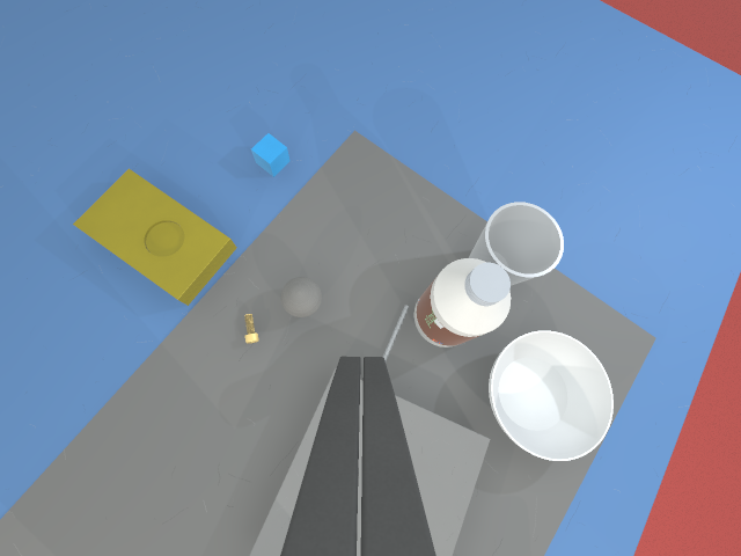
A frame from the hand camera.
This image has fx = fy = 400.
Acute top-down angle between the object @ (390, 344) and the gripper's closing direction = 67 deg
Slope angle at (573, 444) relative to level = 66 deg
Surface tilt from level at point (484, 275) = 0 deg
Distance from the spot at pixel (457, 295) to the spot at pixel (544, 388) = 0.17 m
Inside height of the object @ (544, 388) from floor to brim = 0.04 m
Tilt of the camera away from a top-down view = 16 deg
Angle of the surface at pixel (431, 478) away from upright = 90 deg
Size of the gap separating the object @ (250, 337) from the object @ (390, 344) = 0.12 m
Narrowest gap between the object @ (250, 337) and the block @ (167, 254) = 0.05 m
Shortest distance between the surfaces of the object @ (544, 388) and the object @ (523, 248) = 0.05 m
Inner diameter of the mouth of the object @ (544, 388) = 0.11 m
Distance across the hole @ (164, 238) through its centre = 0.04 m
